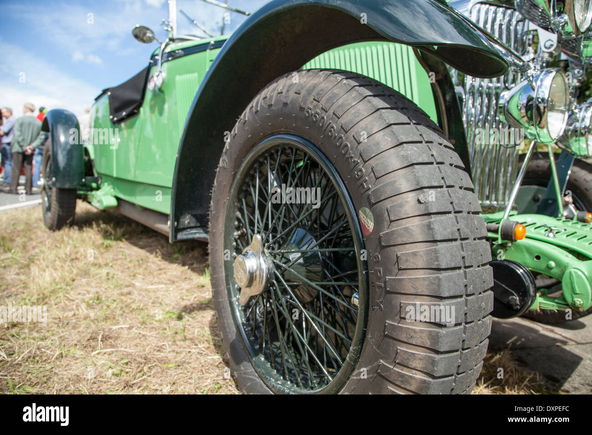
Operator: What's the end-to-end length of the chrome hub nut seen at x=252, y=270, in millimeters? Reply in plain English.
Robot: In the real world, the longest dimension of the chrome hub nut seen at x=252, y=270 is about 149mm.
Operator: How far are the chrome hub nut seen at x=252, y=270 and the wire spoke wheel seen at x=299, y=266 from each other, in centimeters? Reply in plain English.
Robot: Measured in 3D, the distance from the chrome hub nut seen at x=252, y=270 to the wire spoke wheel seen at x=299, y=266 is 10cm.
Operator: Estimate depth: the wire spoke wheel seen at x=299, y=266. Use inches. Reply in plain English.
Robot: Along the camera's viewing axis, the wire spoke wheel seen at x=299, y=266 is 38in out.
